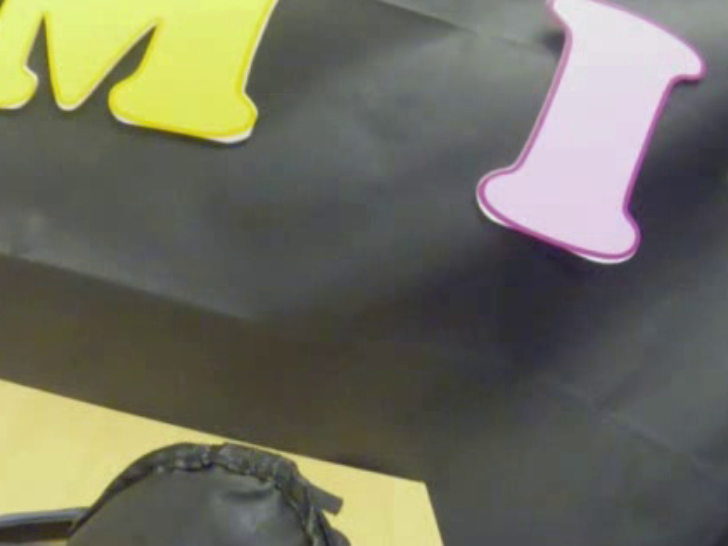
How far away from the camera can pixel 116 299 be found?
0.563 meters

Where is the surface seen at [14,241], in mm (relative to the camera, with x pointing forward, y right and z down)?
(540, -365, -70)

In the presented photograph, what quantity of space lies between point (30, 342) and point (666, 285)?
70.8 centimetres

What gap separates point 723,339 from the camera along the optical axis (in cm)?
57.4

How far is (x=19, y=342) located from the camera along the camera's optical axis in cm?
57.9

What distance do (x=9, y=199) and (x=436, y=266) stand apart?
0.451m

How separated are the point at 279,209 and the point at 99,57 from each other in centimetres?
27.0

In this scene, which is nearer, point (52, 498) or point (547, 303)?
point (52, 498)

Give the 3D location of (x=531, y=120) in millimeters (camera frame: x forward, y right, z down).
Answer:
(510, 153, -174)

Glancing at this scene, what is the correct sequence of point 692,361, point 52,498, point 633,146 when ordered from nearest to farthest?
point 52,498
point 633,146
point 692,361

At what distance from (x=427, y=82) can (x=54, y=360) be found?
51.8cm

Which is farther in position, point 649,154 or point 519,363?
point 519,363

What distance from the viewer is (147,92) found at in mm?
519

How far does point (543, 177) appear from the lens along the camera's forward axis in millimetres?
521

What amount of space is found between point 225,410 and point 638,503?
54.1cm

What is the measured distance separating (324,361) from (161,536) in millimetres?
451

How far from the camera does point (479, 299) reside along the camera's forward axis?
0.570 metres

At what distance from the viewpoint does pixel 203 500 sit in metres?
0.159

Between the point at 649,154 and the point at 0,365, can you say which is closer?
the point at 649,154

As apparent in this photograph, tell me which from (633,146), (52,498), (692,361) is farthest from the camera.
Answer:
(692,361)

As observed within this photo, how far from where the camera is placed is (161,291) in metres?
0.561

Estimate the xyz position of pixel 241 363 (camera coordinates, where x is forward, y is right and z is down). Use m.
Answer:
(0.596, -0.131, 0.106)

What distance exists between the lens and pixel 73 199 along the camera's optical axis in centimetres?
53.7
